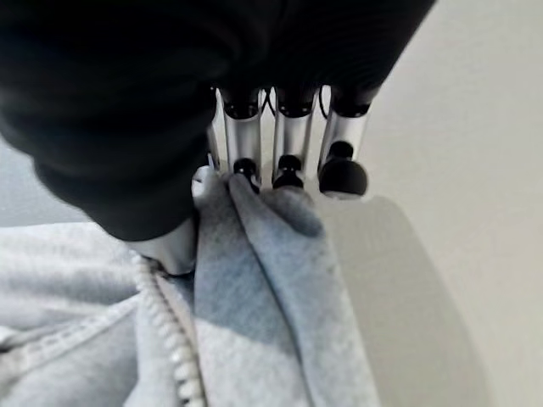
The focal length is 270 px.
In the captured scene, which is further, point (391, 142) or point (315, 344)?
point (391, 142)

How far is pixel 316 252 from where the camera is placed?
0.096 metres

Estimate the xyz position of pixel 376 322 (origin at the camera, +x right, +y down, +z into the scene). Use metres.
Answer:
(0.075, 0.068, 0.171)

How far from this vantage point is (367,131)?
0.221 meters

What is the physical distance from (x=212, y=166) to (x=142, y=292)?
6.4cm

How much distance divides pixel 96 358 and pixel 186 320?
1.87 inches

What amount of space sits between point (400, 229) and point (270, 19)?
0.174 m

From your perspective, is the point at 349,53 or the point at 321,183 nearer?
the point at 349,53

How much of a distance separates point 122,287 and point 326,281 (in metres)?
0.098

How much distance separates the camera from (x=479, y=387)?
0.519ft

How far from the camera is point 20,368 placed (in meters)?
0.116

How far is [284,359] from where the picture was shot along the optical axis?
0.278ft

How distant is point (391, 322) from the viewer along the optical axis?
0.172 meters

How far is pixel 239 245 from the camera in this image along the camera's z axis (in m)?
0.104

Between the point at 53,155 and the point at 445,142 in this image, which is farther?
the point at 445,142

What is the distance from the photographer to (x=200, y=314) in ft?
0.318

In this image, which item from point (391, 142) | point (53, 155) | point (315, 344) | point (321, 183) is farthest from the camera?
point (391, 142)

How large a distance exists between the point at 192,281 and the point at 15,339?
9.2cm

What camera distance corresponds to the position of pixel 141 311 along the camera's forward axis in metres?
0.110

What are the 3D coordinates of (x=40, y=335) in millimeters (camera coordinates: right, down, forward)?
(-101, 55, 124)

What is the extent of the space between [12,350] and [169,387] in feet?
0.289

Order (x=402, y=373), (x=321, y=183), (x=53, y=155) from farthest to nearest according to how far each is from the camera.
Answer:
(x=402, y=373), (x=321, y=183), (x=53, y=155)

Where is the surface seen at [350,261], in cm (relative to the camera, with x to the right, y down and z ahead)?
(6.3, 3.1, 18.4)
